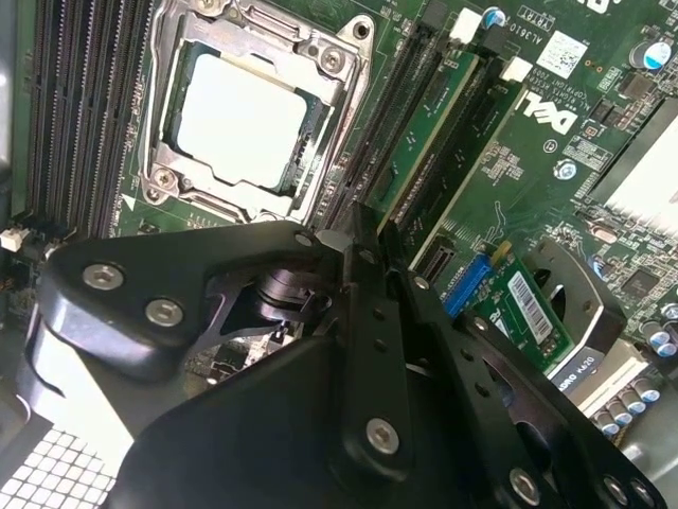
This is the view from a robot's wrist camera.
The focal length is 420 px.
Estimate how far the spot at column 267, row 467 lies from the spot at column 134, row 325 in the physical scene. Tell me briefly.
Approximately 0.031 metres.

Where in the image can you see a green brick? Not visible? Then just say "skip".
skip

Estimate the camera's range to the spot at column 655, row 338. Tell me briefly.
Around 0.187 metres.

